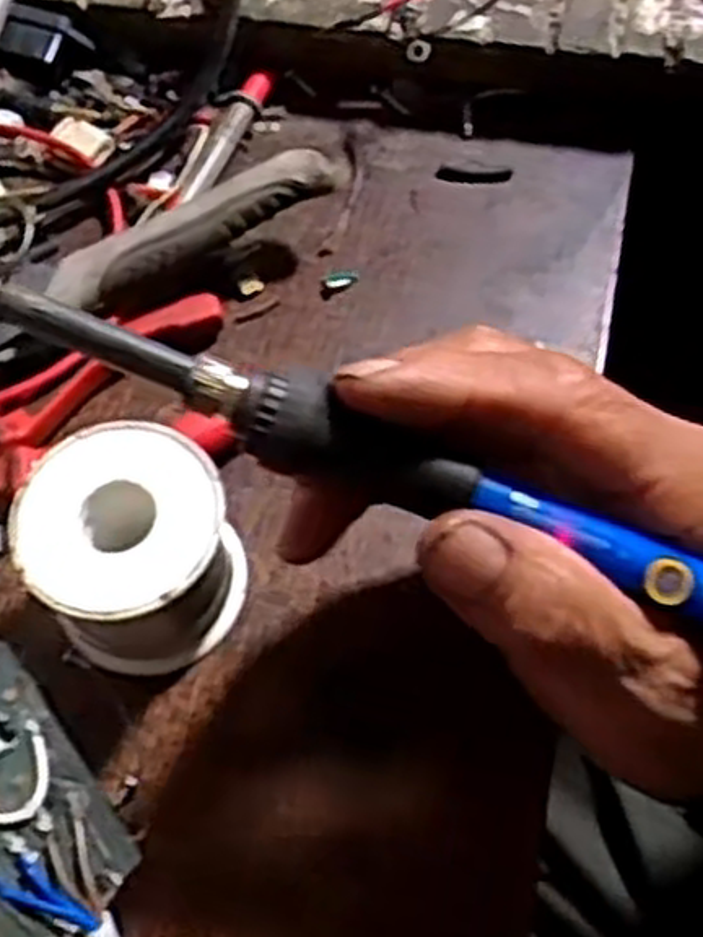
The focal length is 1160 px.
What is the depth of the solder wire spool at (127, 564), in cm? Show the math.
Endpoints: (130, 420), (130, 677)
Actual size ≈ 6.8 cm
Size in pixels = 677 − 420 = 257 px
Distance from the camera = focal length × actual size / size in pixels = 1160 × 6.8 / 257 = 30.7 cm
